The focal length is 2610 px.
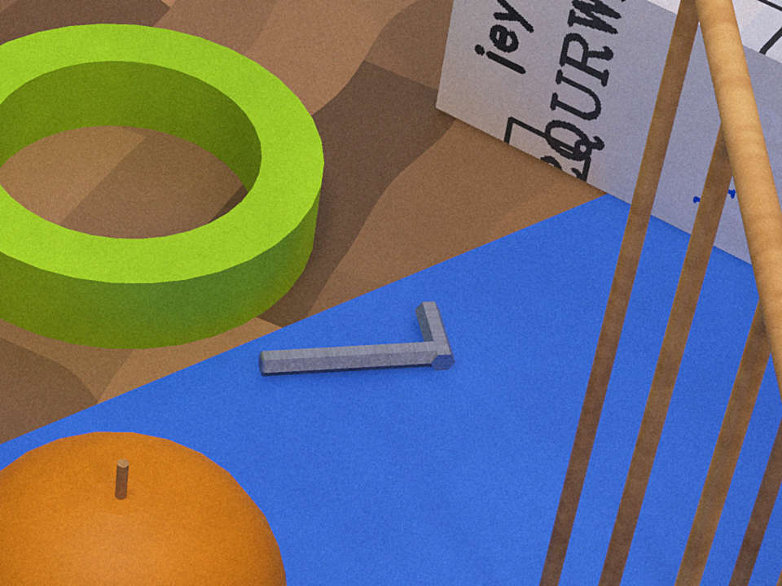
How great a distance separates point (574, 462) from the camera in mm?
589

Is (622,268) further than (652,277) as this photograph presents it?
No

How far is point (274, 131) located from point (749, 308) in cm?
14.3

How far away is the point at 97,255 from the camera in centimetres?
68.6

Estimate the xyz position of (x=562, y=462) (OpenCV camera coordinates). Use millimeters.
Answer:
(45, 44, 684)

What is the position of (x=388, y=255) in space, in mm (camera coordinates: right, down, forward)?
(-1, -11, 736)

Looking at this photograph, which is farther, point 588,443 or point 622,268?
point 588,443

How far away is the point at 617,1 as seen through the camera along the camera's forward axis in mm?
724

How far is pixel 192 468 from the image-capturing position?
0.57m

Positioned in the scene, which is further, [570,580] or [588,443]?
[570,580]

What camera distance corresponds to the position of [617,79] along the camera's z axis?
0.74 m

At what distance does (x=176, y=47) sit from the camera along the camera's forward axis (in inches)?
29.70

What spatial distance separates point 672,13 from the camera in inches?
28.19

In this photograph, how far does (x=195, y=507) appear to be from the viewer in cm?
56.3

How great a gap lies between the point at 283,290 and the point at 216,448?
6.2 centimetres

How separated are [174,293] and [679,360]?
214 mm
